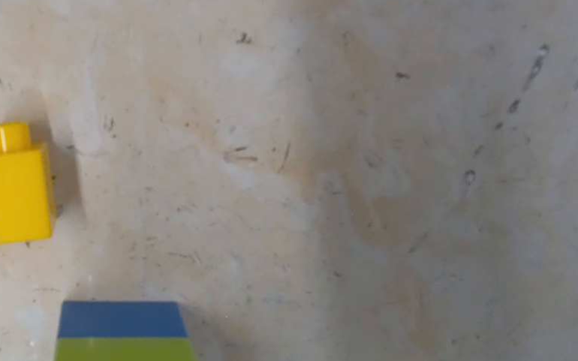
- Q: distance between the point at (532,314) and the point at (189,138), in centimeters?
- 10.8 cm
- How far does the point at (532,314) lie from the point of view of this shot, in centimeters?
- 16.7 cm
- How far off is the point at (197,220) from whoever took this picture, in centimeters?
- 12.9 cm
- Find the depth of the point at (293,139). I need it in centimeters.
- 13.3 cm
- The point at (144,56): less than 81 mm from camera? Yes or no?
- no
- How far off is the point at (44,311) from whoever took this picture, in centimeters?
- 11.9 cm
